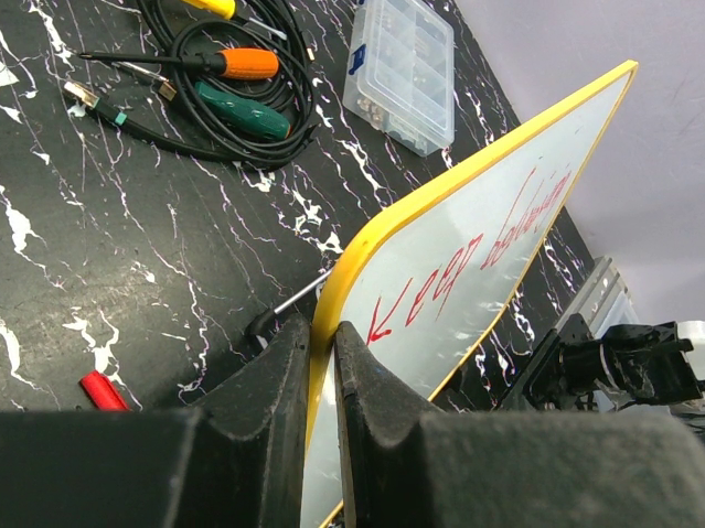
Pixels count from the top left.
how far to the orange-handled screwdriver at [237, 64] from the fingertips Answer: 333 millimetres.
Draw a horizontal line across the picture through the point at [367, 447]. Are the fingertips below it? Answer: No.
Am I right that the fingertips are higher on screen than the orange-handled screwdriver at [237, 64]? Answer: No.
